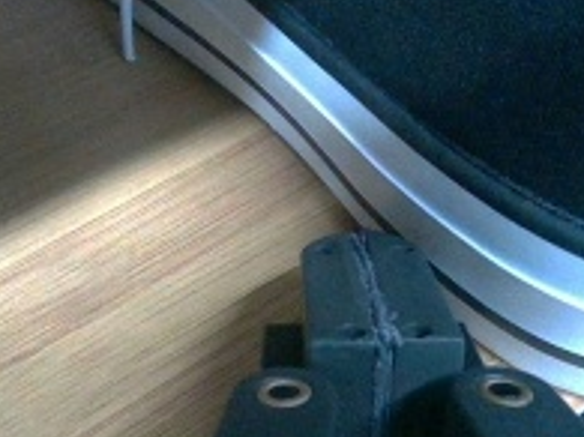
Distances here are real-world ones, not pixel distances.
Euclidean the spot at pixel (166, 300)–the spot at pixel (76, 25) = 8 cm
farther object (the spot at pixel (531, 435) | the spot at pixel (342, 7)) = the spot at pixel (342, 7)
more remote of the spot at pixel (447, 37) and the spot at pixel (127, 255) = the spot at pixel (127, 255)
